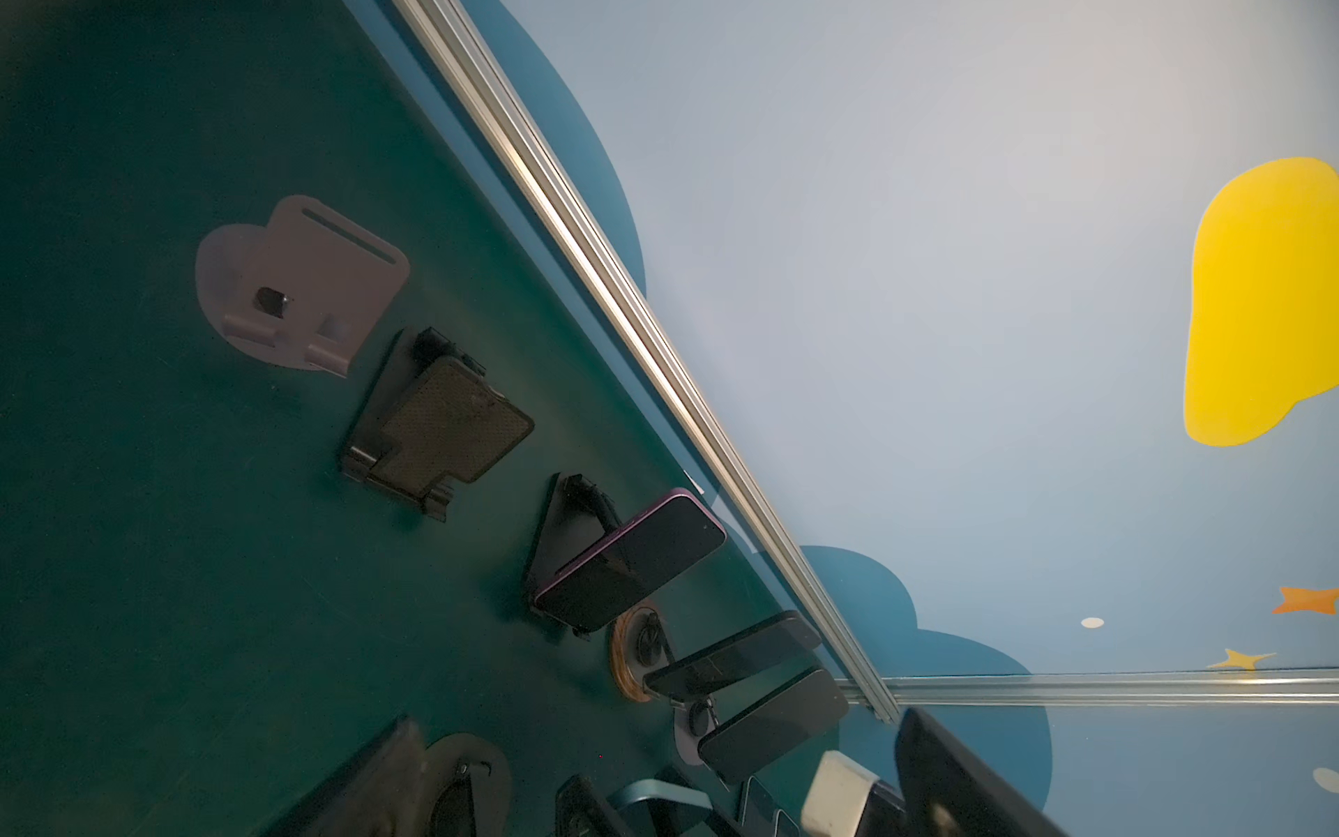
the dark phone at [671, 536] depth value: 13.5 inches
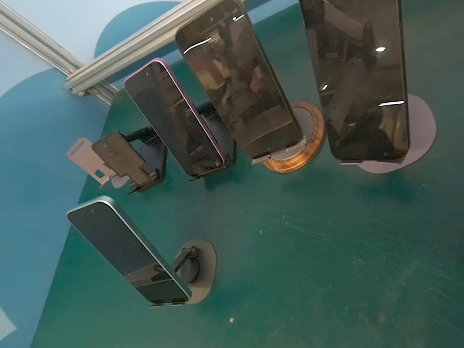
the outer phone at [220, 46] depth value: 10.8 inches
